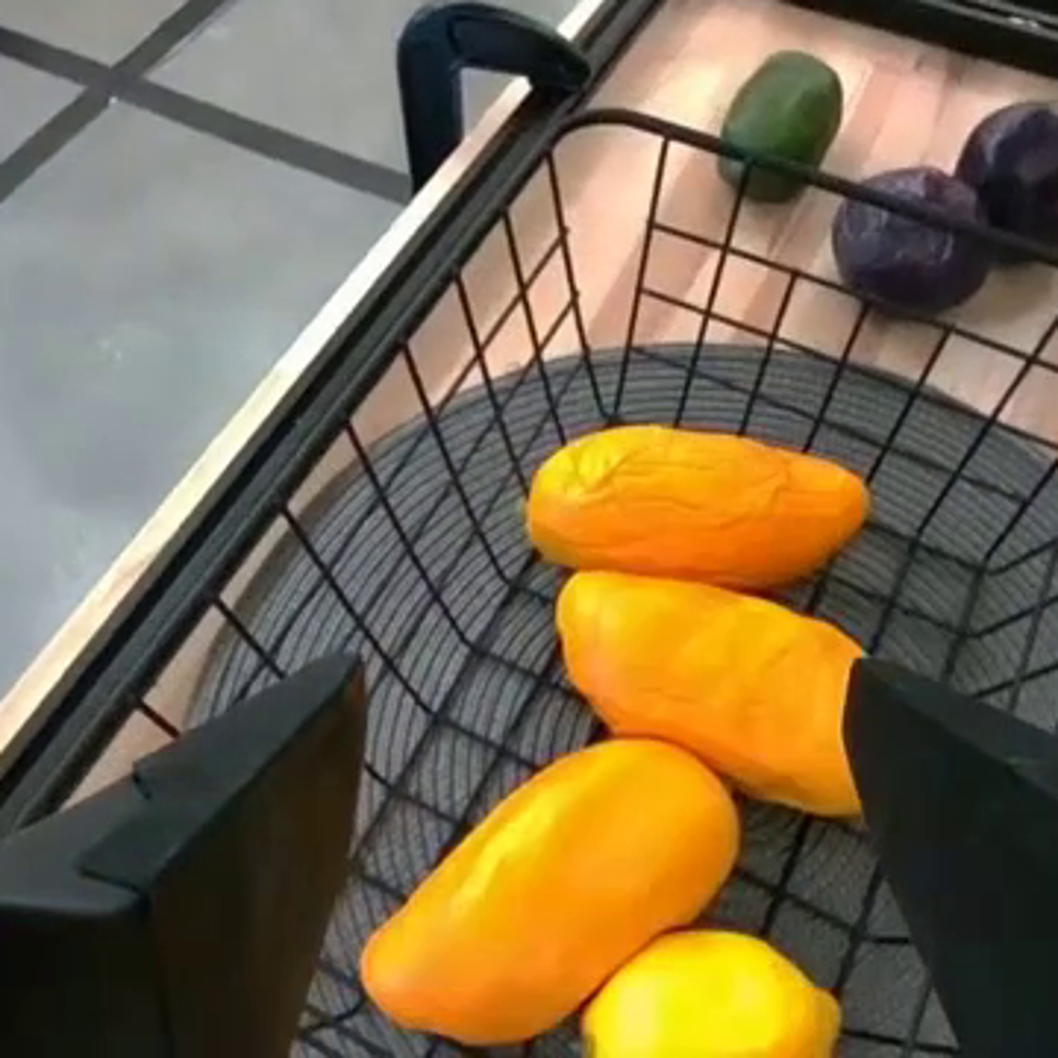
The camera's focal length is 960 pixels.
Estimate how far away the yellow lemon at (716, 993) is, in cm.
25.2
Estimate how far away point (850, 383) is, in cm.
39.3
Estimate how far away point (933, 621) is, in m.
0.340
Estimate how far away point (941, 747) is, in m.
0.086
